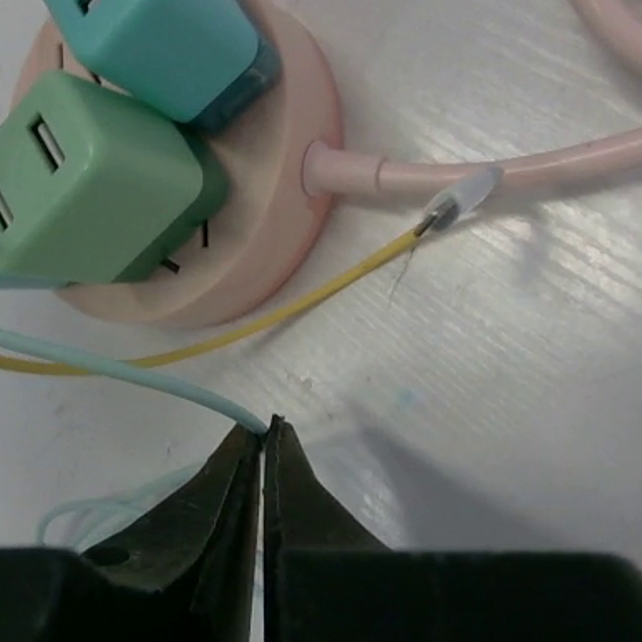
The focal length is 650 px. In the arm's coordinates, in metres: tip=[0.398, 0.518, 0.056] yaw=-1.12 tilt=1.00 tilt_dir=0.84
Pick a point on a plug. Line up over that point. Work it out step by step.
Plug: at (87, 189)
Going straight down, the gripper lands at: (331, 426)
Offset right in the image ~ -0.017 m
Offset up in the image ~ 0.050 m
Image right, in the arm's axes = (cos(yaw), sin(yaw)) = (cos(-1.12), sin(-1.12)) = (0.436, -0.900)
Image up, in the arm's axes = (-sin(yaw), cos(yaw)) = (0.900, 0.436)
Move = offset right * image right + offset up * image up = -0.017 * (0.436, -0.900) + 0.050 * (0.900, 0.436) = (0.038, 0.037) m
New position = tip + move = (0.398, 0.518) + (0.038, 0.037) = (0.436, 0.555) m
Distance to move = sqrt(0.038**2 + 0.037**2) = 0.053 m
Lined up before the move (within 0.02 m)? 0.053 >= 0.02, so no
